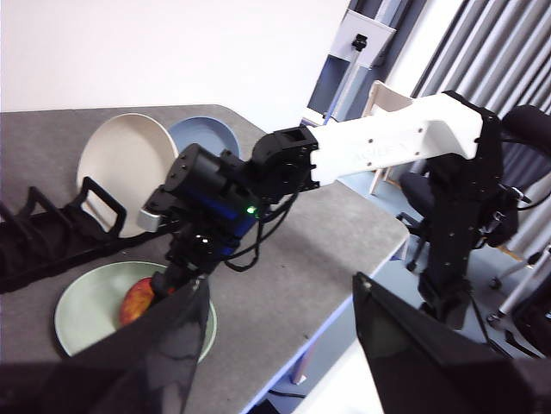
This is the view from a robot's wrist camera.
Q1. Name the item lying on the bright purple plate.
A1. The plate is pale green, not purple; a red fruit is on it

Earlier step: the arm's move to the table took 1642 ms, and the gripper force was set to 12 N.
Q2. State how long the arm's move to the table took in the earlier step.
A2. 1642 ms

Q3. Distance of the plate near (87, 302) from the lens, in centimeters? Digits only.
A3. 52.2

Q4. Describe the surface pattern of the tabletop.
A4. Mottled grey-brown, mostly plain

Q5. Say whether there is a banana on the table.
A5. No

